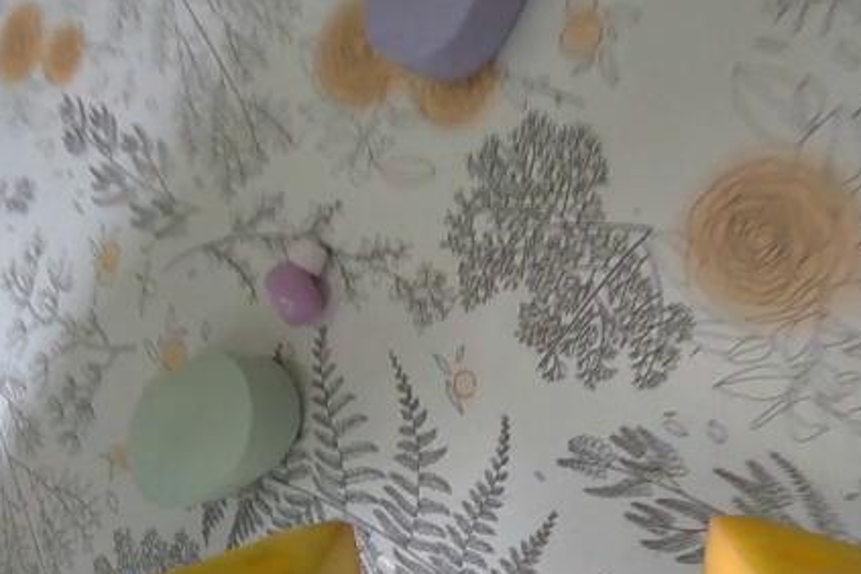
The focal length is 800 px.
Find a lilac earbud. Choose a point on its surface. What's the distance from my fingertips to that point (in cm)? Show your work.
Where the fingertips would meet: at (533, 558), depth: about 9.3 cm
Lilac earbud: at (294, 285), depth: about 24.8 cm
Forward = object depth - fingertip depth = 24.8 - 9.3 = 15.5 cm
Right of the fingertips: about -7.2 cm
Down from the fingertips: about -2.6 cm
Total distance = sqrt(forward^2 + right^2 + down^2) = sqrt(15.5^2 + (-7.2)^2 + (-2.6)^2) = 17.3 cm
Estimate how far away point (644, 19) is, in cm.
21.3
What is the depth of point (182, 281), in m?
0.290
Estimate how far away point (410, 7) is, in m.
0.220
